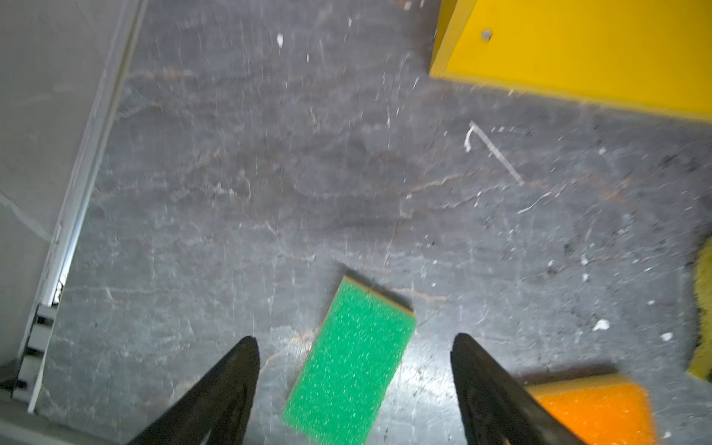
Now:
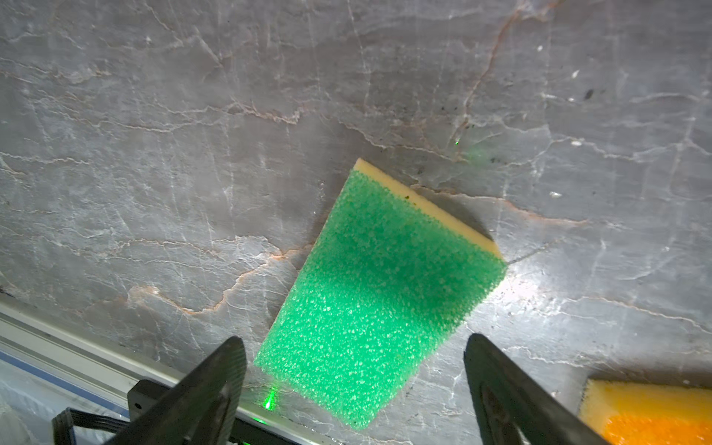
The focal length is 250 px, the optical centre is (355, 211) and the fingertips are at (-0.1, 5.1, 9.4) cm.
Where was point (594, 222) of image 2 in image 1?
[453, 296]
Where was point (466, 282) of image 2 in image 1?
[401, 330]
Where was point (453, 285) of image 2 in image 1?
[396, 333]
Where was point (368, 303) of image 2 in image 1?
[354, 352]
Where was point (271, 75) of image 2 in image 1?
[301, 240]
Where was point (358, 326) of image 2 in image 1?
[349, 371]
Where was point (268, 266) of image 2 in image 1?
[290, 346]
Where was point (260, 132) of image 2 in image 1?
[293, 266]
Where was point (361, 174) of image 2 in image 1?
[347, 283]
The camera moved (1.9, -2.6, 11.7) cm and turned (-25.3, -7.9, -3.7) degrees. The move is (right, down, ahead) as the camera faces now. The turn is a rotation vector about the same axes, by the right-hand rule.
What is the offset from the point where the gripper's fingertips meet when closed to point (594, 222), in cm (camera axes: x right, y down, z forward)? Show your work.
Same point in image 1: (453, 296)
Lens distortion: small
With the camera's turn undone = (453, 296) rotated by (25.3, 7.9, 3.7) degrees = (487, 191)
Parallax in x = 487 - 594 = -107 px
Pixels from centre = 487 - 355 = 132 px
Depth = (focal length * move right - pixels from centre * move ahead) / parallax = (250 * 1.9 - 132 * 11.7) / (-107) = (475 - 1544.4) / (-107) = -1069.4 / (-107) = 10.0 cm
Right of the camera = (x - centre x) * depth / focal length = (594 - 355) * 10.0 / 250 = 9.6 cm
Down from the camera = (y - centre y) * depth / focal length = (222 - 211) * 10.0 / 250 = 0.4 cm
Offset = (right, down, depth) - fingertips = (9.6, 0.4, 10.0) - (-0.1, 5.1, 9.4) = (9.7, -4.7, 0.6) cm
Between the fingers? no
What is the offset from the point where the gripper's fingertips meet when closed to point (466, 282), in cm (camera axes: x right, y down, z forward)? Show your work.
Same point in image 1: (401, 330)
Lens distortion: small, but non-square pixels can throw off triangulation
Depth ≈ 9.7 cm
Right of the camera ≈ 4.3 cm
Down from the camera ≈ 2.6 cm
Offset = (right, down, depth) - fingertips = (4.3, 2.6, 9.7) - (-0.1, 5.1, 9.4) = (4.4, -2.5, 0.3) cm
Between the fingers? no
